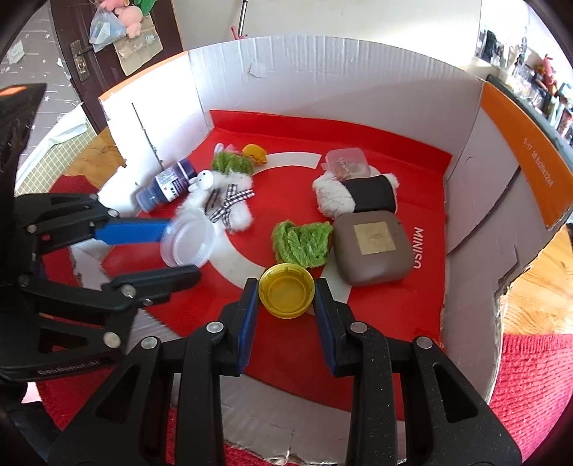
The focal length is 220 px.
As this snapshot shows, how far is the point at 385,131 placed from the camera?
0.547ft

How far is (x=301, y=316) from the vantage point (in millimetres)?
118

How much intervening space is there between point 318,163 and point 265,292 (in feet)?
0.410

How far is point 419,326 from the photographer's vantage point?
0.104m

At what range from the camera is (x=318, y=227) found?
13.1cm

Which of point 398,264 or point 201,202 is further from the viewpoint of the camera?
point 201,202

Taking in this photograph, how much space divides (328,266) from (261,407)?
0.299 ft

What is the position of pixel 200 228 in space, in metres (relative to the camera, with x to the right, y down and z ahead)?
(-0.056, 0.000, 0.137)

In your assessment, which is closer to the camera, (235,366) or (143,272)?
(235,366)

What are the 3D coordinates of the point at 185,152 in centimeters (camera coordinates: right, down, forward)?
(-11.2, -8.5, 22.0)

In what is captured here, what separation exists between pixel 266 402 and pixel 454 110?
0.229m

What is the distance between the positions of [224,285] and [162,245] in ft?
0.164

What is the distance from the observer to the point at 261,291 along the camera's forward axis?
0.114 m

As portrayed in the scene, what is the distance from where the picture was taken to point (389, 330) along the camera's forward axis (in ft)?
0.349

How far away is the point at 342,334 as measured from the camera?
0.073 metres

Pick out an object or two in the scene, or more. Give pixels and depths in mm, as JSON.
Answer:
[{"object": "yellow cap", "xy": [286, 294], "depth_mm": 118}]

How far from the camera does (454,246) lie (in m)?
0.125
